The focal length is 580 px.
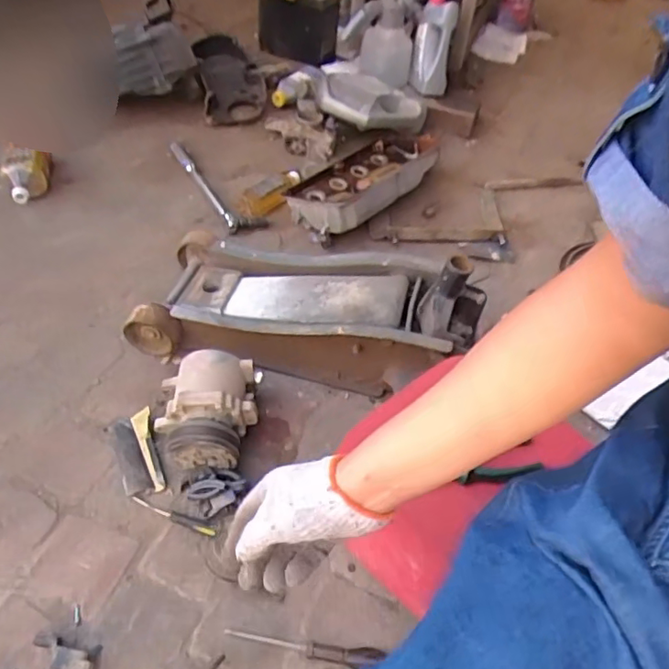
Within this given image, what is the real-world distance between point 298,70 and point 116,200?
645 mm

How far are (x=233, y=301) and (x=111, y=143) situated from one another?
73.0 centimetres

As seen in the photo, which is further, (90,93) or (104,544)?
(90,93)

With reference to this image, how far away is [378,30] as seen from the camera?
1.541 meters

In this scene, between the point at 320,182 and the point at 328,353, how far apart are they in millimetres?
507

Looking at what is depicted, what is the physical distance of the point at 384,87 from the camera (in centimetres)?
149.8

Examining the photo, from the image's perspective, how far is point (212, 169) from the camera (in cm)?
141.1

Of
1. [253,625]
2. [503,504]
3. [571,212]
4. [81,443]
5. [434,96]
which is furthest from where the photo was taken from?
[434,96]

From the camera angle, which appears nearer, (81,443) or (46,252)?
(81,443)

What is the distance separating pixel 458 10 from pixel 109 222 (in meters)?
1.029

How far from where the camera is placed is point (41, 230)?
119.1 cm

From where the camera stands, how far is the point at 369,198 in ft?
4.002

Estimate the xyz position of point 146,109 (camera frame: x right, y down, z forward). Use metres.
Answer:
(-0.482, -0.576, 1.496)

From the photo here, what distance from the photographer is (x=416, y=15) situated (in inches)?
62.54

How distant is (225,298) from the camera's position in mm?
1013

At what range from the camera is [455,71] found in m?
1.743

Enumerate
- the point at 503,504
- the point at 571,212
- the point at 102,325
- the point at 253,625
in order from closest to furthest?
1. the point at 503,504
2. the point at 253,625
3. the point at 102,325
4. the point at 571,212

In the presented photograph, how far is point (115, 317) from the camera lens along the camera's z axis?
1039 mm

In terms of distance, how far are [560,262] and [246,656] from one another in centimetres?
97.0

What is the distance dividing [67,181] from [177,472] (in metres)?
0.826

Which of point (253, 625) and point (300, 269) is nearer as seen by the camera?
point (253, 625)

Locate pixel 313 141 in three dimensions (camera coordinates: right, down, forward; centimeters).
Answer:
(-4.9, -46.3, 140.1)

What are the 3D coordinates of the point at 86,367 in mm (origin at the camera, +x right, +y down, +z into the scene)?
(-414, 54, 976)
